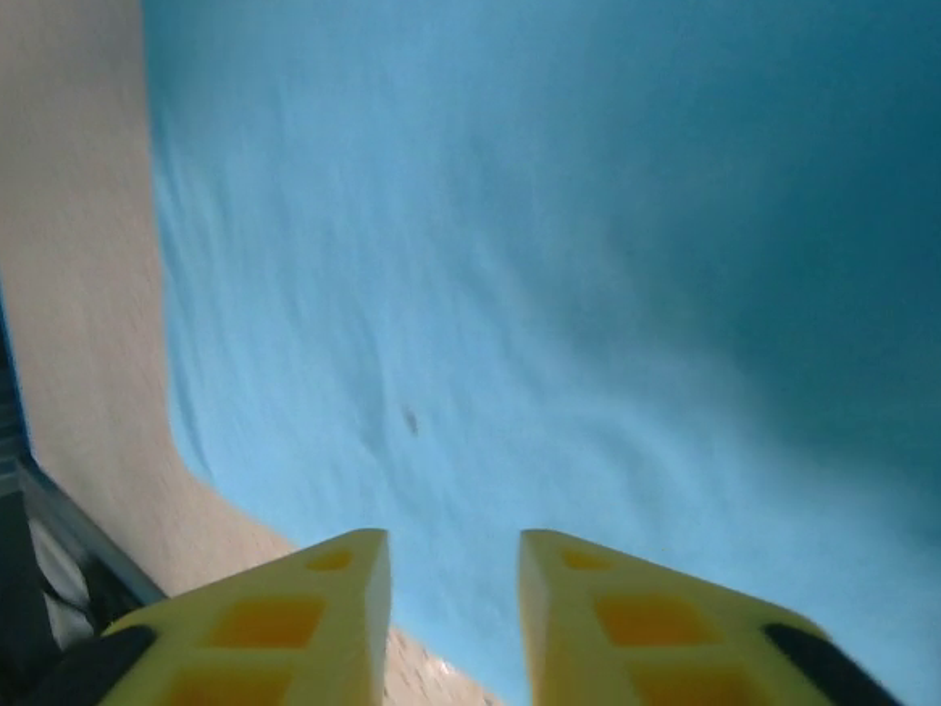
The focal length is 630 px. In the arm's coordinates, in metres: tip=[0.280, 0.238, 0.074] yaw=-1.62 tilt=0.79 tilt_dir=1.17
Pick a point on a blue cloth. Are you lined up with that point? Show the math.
Blue cloth: pixel (559, 228)
Going straight down, the gripper lands at: (631, 449)
Offset right in the picture ≈ -0.018 m
Offset up in the picture ≈ 0.044 m
Picture right, in the arm's axes = (cos(yaw), sin(yaw)) = (cos(-1.62), sin(-1.62)) = (-0.049, -0.999)
Picture up, in the arm's axes = (-sin(yaw), cos(yaw)) = (0.999, -0.049)
Move = offset right * picture right + offset up * picture up = -0.018 * (-0.049, -0.999) + 0.044 * (0.999, -0.049) = (0.045, 0.016) m
New position = tip + move = (0.280, 0.238) + (0.045, 0.016) = (0.325, 0.254) m
Length of the move = sqrt(0.045^2 + 0.016^2) = 0.048 m
Lined up (within 0.02 m)? 0.048 >= 0.02, so no
